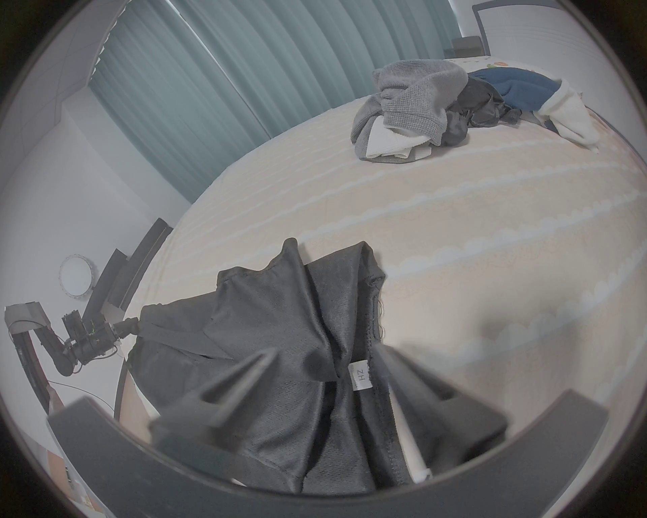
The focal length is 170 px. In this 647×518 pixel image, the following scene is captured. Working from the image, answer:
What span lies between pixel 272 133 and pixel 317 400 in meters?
1.769

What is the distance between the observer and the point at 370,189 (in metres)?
0.219

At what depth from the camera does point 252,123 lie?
1.243m

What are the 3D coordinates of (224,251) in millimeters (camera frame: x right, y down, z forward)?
(-190, -14, 310)

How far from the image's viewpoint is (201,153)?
4.902 ft

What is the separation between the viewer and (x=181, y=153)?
1.460 meters

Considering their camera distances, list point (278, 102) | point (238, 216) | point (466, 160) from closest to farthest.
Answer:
1. point (466, 160)
2. point (238, 216)
3. point (278, 102)

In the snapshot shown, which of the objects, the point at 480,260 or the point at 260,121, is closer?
the point at 480,260

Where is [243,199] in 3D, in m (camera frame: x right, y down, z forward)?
(-0.220, -0.165, 0.442)

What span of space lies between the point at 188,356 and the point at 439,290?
1.027ft

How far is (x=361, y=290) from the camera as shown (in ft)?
0.462

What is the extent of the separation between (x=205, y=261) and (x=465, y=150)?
509 millimetres

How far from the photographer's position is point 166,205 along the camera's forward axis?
175.1 cm

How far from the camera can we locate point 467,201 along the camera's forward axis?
143 mm

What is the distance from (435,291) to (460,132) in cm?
25.0

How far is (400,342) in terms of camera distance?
4.35 inches

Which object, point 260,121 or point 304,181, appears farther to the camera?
point 260,121

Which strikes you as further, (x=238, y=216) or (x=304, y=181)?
(x=238, y=216)

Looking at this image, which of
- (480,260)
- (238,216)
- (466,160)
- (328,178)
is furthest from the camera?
(238,216)

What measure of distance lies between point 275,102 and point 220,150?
0.796 metres

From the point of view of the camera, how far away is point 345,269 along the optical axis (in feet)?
0.505

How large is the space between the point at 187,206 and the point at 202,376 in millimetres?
2718

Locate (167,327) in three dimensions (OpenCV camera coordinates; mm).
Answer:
(-305, 134, 257)
